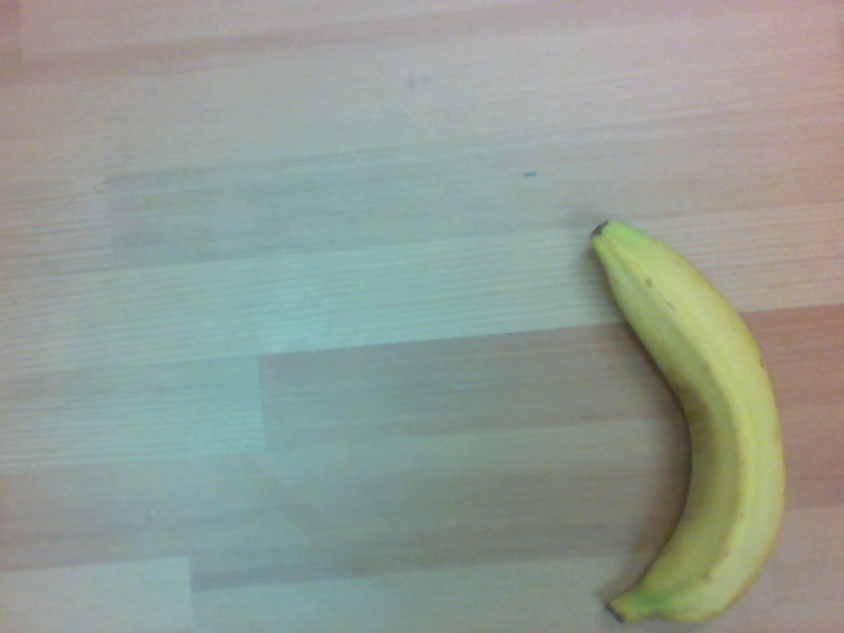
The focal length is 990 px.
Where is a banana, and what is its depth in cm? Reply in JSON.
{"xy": [706, 438], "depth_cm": 41.1}
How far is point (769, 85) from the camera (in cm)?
43.9
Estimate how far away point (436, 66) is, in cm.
44.5
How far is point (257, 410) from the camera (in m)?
0.442
